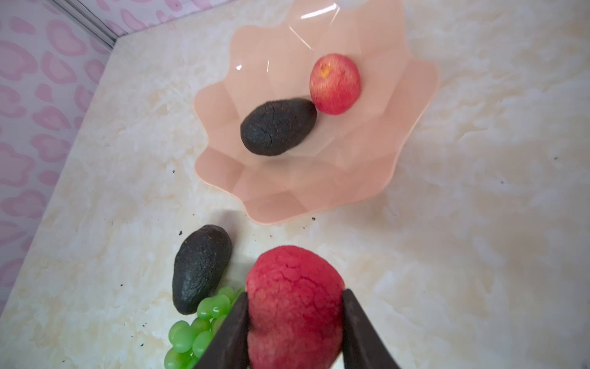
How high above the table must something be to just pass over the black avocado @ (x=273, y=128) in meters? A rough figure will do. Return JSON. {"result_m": 0.06}
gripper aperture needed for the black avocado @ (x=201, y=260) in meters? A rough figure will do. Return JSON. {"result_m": 0.05}
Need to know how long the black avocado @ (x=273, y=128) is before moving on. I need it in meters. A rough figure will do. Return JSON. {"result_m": 0.09}
